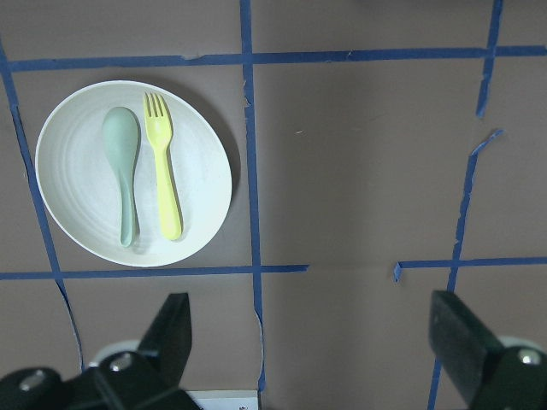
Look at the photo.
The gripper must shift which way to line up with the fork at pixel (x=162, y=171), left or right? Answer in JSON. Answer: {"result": "left"}
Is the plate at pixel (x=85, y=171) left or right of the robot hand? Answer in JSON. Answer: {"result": "left"}
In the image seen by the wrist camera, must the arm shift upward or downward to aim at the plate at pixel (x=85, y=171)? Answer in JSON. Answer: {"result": "up"}
